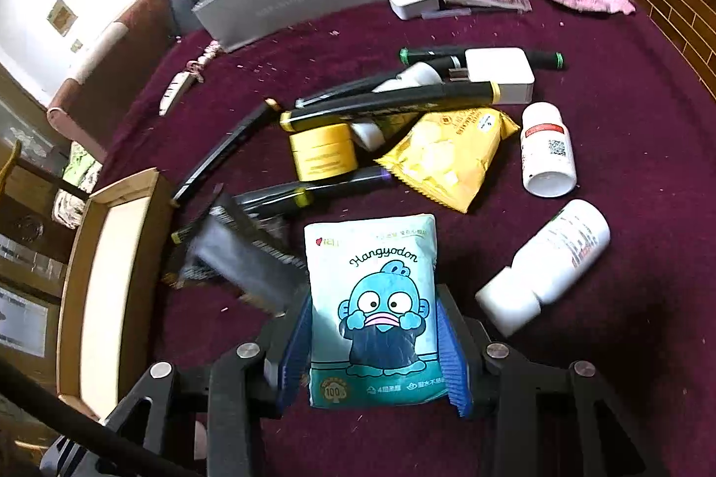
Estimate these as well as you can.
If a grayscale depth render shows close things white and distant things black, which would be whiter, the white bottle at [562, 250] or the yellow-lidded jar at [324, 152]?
the white bottle
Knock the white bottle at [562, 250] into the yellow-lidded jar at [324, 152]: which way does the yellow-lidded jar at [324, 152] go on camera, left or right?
left
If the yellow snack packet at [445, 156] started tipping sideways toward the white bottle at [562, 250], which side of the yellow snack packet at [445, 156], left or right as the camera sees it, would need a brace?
right
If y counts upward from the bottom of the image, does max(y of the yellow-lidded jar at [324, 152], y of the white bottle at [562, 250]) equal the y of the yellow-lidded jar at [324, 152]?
yes
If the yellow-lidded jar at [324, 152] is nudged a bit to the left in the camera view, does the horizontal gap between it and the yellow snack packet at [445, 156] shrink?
no
